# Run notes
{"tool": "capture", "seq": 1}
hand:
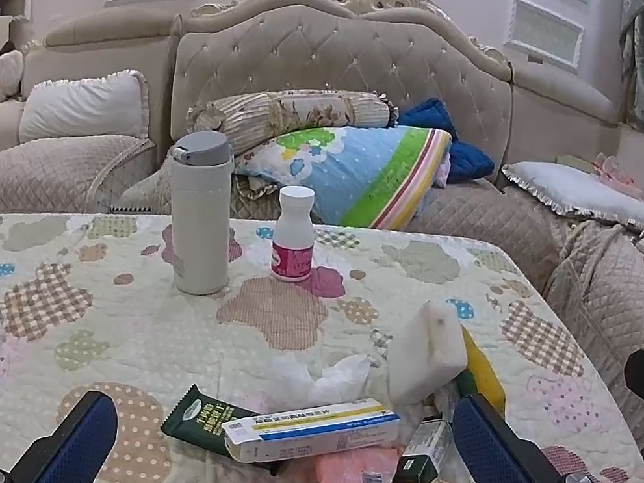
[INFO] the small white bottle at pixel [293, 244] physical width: 48 millimeters
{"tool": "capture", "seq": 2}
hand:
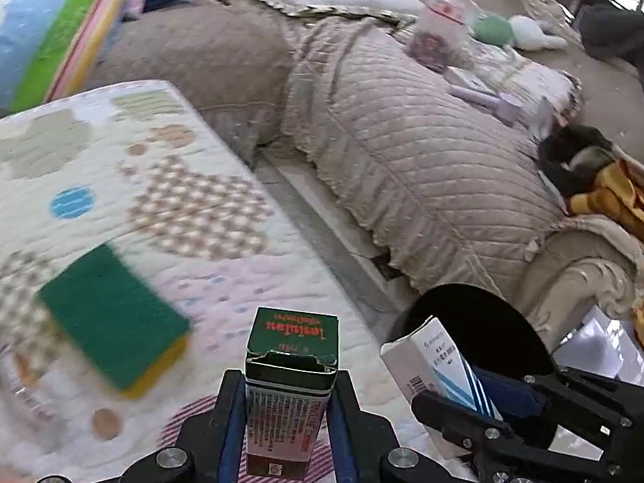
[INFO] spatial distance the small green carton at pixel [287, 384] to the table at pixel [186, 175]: 312 millimeters
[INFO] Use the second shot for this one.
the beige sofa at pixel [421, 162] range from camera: 818 millimeters
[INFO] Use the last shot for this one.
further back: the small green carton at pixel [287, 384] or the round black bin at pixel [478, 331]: the round black bin
